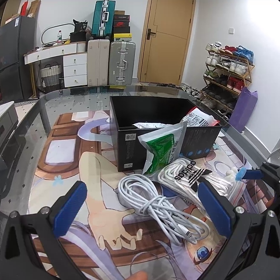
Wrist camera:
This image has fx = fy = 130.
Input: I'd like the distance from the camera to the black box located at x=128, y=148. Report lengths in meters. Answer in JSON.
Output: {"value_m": 0.168}
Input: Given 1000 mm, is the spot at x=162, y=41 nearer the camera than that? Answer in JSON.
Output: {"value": false}
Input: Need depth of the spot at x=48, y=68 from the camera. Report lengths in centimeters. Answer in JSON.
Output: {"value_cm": 134.6}
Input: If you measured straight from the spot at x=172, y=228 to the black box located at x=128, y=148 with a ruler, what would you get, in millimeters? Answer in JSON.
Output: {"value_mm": 109}
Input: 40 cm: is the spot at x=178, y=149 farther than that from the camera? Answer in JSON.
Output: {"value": false}
